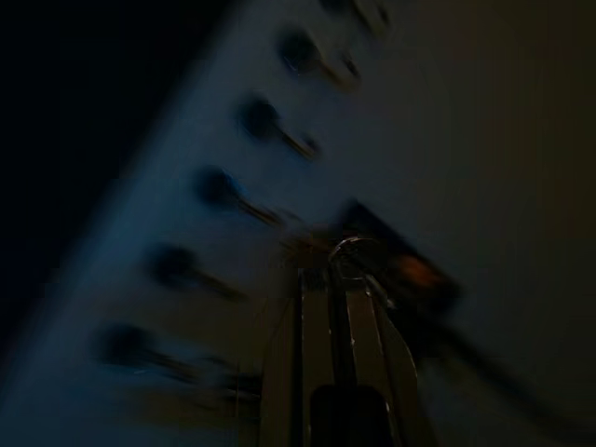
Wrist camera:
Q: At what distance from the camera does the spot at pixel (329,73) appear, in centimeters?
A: About 19.4 centimeters from the camera.
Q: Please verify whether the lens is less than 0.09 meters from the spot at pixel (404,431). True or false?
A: True.
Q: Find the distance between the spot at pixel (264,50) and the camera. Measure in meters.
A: The depth is 0.185 meters.
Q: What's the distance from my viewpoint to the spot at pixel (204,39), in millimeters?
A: Roughly 178 millimeters.
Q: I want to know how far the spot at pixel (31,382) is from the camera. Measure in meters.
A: I'd estimate 0.166 meters.
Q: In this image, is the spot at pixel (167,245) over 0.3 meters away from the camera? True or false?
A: False.
